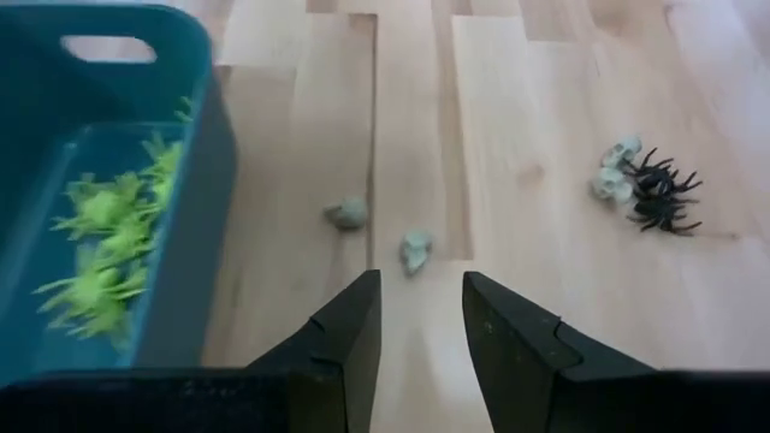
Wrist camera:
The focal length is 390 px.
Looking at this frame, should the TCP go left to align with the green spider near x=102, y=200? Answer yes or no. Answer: yes
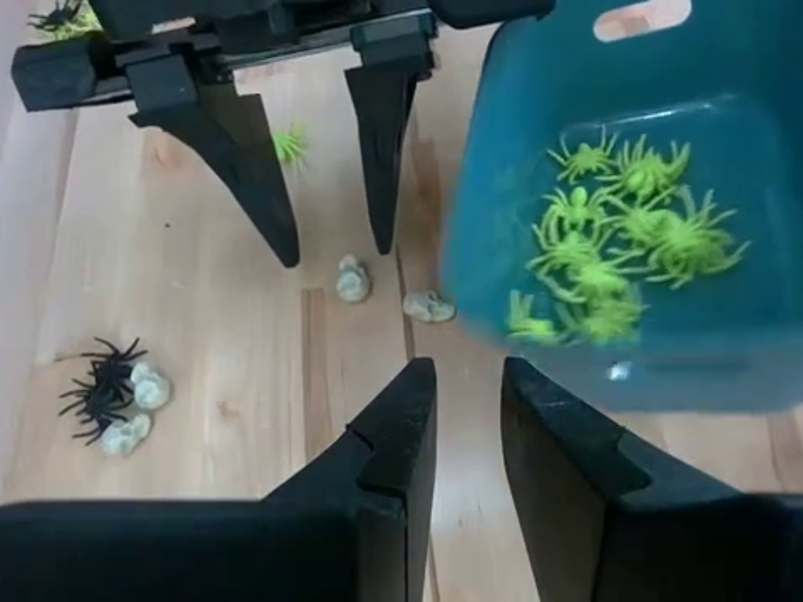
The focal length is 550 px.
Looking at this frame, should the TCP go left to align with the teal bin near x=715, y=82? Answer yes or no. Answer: no
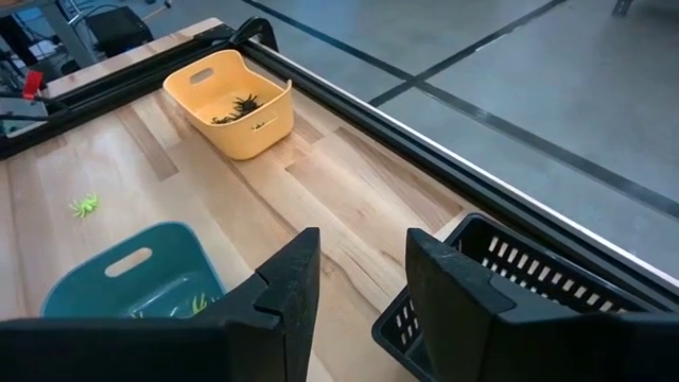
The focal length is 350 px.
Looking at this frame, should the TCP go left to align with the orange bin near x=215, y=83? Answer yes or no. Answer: yes
